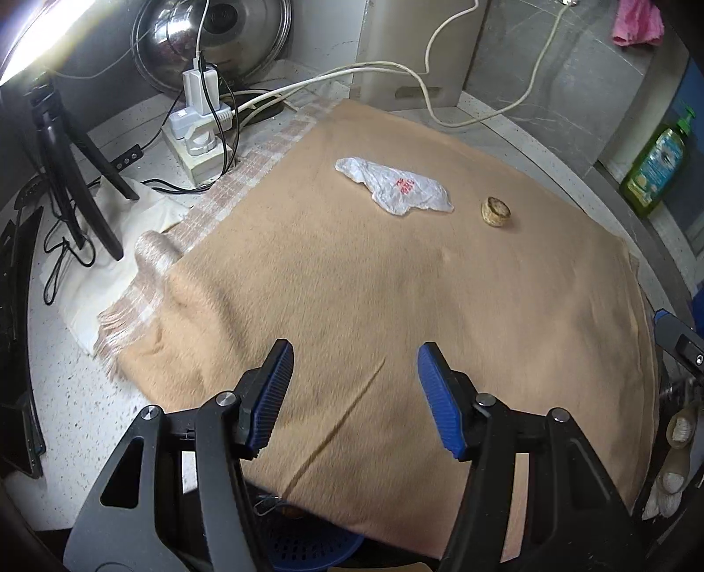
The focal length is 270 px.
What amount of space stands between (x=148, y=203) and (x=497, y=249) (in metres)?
0.396

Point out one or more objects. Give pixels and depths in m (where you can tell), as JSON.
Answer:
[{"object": "cloth", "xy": [396, 308], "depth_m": 0.208}, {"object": "wrapper", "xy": [394, 187], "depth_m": 0.271}, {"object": "cap", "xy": [496, 211], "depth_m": 0.267}, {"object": "tabletop", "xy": [88, 396]}, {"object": "bin", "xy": [308, 550]}]

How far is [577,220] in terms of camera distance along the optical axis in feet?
1.089

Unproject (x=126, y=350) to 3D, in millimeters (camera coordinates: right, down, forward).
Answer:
(-161, 50, 137)

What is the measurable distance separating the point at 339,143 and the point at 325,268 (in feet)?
0.619

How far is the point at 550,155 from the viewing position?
1.304ft

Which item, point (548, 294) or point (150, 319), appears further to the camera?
point (548, 294)

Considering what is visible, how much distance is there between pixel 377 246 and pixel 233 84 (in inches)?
16.97

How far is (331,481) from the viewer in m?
0.124

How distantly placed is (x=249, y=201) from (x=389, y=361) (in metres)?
0.194

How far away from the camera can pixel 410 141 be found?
34.4 centimetres

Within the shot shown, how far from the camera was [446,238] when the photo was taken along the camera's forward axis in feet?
0.840

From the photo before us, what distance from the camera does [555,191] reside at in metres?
0.399

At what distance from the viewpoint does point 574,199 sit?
1.307 ft

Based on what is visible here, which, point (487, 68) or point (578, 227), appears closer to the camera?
point (578, 227)

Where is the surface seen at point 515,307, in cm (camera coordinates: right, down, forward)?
(15.4, 2.6, 22.5)

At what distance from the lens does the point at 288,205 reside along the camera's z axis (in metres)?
0.248

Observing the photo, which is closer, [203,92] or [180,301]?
[180,301]
